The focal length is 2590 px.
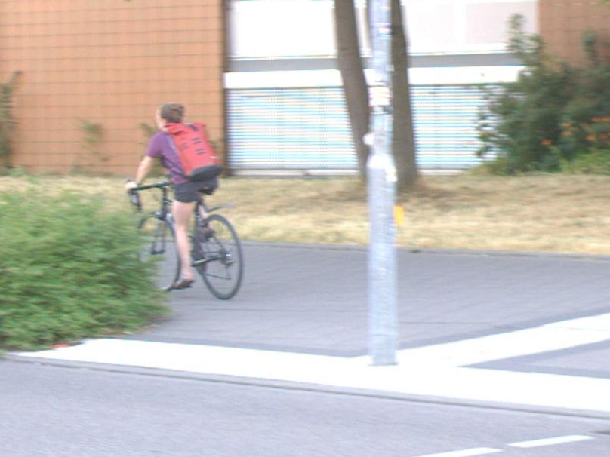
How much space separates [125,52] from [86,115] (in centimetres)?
136

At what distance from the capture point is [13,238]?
725 inches

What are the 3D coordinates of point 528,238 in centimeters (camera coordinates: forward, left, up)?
(2377, -205, -9)

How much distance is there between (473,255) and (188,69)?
67.1ft

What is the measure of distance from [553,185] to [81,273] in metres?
13.0

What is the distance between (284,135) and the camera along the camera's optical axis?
139ft

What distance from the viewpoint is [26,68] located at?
148 feet

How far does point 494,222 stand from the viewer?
83.1 feet

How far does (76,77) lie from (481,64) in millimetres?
7868

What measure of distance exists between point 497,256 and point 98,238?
5048mm

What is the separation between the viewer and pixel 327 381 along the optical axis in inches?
613

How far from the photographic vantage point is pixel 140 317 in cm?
1865

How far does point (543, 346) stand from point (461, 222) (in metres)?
8.92

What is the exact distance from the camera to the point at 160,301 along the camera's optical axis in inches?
745

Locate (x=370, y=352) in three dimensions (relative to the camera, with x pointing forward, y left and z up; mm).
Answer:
(16910, -426, -806)

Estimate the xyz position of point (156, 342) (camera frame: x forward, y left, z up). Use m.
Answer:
(18.04, 1.03, -0.79)

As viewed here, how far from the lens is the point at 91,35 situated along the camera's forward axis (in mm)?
44260

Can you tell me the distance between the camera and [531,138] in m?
37.9
